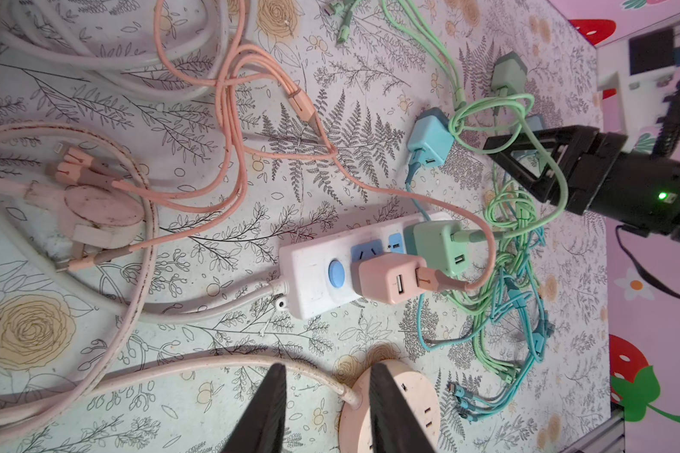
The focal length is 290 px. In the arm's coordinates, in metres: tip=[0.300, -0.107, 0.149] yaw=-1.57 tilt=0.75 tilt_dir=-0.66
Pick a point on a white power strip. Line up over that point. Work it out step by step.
White power strip: pixel (317, 261)
Where the gripper would land: (237, 309)
Offset right in the picture ≈ 0.055 m
Offset up in the picture ≈ 0.031 m
Picture right, in the arm's axes = (cos(yaw), sin(yaw)) = (cos(-1.57), sin(-1.57)) = (0.001, -1.000)
Picture up, in the arm's axes = (-sin(yaw), cos(yaw)) = (1.000, 0.001)
Move = offset right × picture right + offset up × picture up = 0.055 × (0.001, -1.000) + 0.031 × (1.000, 0.001) = (0.031, -0.055) m
Goal = tip + move = (0.300, -0.107) + (0.031, -0.055) = (0.331, -0.162) m
Length of the move = √(0.031² + (-0.055)²) = 0.063 m
Lined up before the move (within 0.02 m)? 0.063 ≥ 0.02, so no
